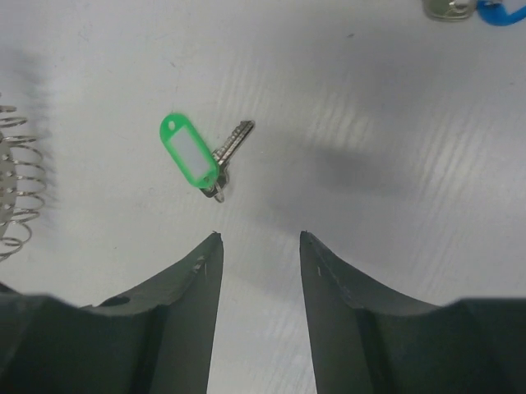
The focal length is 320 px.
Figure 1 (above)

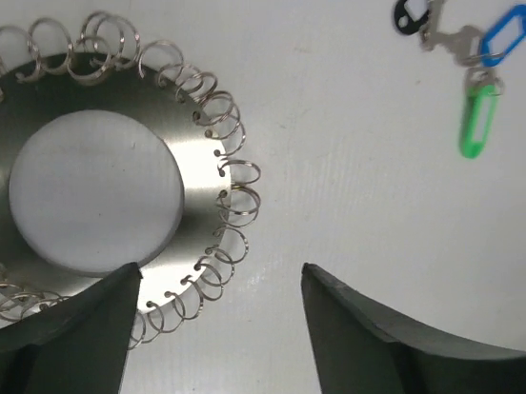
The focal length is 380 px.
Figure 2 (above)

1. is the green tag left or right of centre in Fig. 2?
right
